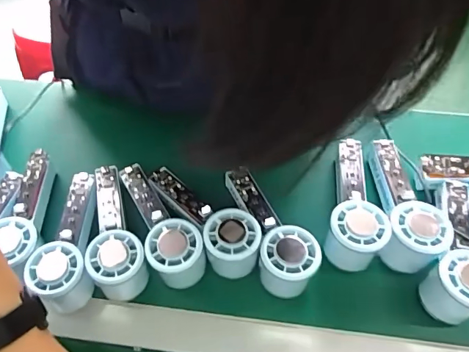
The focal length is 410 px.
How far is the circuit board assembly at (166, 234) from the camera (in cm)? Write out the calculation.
Opposite edges: (138, 164), (179, 289)
Actual size ≈ 14.2 cm
Size in the image = sqrt((179 - 138)^2 + (289 - 164)^2) = 132 px
Depth = focal length * actual size / size in the image = 410 * 14.2 / 132 = 44.1 cm
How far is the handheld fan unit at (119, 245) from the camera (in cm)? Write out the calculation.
Opposite edges: (95, 170), (137, 296)
Actual size ≈ 14.4 cm
Size in the image = sqrt((137 - 95)^2 + (296 - 170)^2) = 133 px
Depth = focal length * actual size / size in the image = 410 * 14.4 / 133 = 44.4 cm
